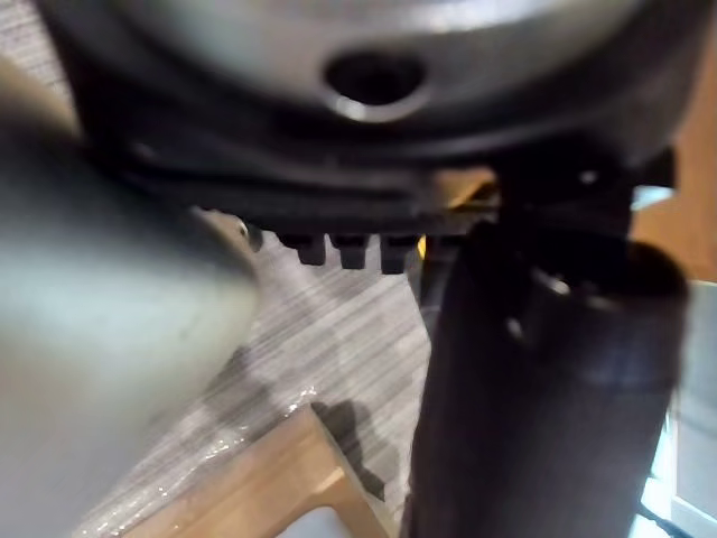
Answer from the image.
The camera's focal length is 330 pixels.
I need the actual distance from point (243, 494) to point (196, 256), not the on-screen one. Tell me briefly.
Answer:
Best guess: 704 mm.
What's the camera-distance offset of point (382, 381) beyond point (99, 364)? Tell me briefly.
Answer:
Around 813 mm, I think.
1000 mm: is point (294, 493) farther than that from the camera?
Answer:
No.
Estimate the camera's range to point (313, 99). Tell me briefly.
Answer:
47 mm or so.
Can you tell if point (196, 256) is more than 40 mm away from the camera?
Answer:
Yes.
Estimate the camera's range to point (243, 494). Tell me briefly.
Answer:
The depth is 619 mm.
How far is point (103, 450) from where the picture was taken? Tell me briefly.
Answer:
I'd say 65 mm.
Distance between point (382, 381) and point (99, 364) please
Tell me briefly.
Answer:
My estimate is 848 mm.
